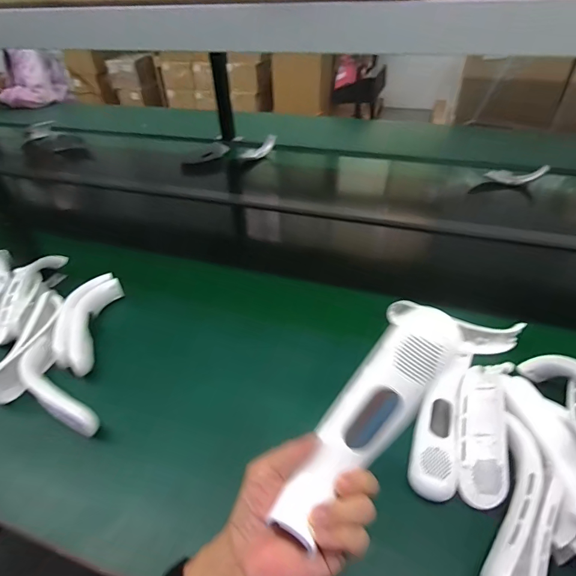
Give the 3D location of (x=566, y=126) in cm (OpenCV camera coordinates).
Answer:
(115.7, -67.2, 154.2)

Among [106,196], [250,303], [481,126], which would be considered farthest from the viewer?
[481,126]

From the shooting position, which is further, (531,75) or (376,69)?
(376,69)

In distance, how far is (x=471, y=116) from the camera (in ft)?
5.302

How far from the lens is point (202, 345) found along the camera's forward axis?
755 mm

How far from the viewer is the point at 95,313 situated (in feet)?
2.117

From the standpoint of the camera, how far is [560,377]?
493 mm

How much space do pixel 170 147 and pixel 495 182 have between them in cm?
135.5

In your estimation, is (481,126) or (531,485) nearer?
(531,485)

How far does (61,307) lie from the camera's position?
0.617 m

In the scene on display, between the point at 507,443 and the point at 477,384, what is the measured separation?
0.091 m

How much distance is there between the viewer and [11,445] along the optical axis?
0.503 metres

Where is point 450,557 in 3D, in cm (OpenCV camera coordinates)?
(16.5, 27.4, 36.8)

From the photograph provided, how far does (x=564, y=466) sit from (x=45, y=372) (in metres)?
0.693

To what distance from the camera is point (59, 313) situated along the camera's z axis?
606mm

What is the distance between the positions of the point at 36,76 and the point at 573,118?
2539 millimetres

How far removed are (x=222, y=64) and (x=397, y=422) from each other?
134.0cm

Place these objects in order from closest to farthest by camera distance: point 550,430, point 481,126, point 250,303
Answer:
point 550,430
point 250,303
point 481,126

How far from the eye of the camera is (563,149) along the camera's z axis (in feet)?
5.246

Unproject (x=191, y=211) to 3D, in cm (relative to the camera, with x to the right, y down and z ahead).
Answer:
(-43.6, -34.8, 167.8)

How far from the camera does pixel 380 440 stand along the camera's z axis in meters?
0.291

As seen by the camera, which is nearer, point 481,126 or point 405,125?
point 481,126

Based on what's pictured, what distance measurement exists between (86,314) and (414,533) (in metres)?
0.574
